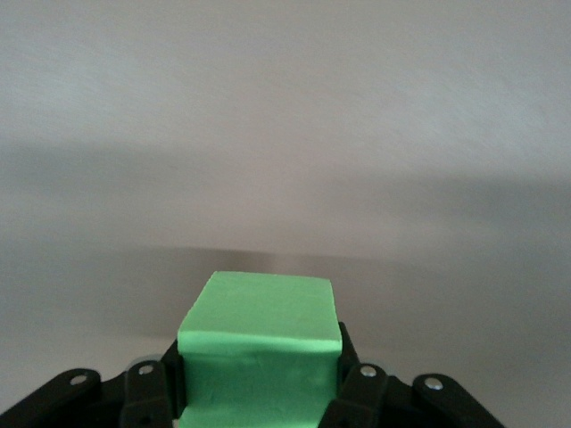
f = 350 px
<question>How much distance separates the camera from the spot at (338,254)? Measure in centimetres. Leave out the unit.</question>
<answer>24.5</answer>
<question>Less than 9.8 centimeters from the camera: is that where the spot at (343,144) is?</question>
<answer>No</answer>
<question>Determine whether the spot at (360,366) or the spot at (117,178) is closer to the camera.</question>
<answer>spot at (360,366)</answer>
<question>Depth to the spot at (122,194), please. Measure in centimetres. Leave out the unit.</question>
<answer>23.2</answer>
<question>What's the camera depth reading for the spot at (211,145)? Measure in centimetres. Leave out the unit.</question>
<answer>22.7</answer>
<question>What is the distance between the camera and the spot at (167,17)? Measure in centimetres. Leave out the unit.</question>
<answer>21.0</answer>
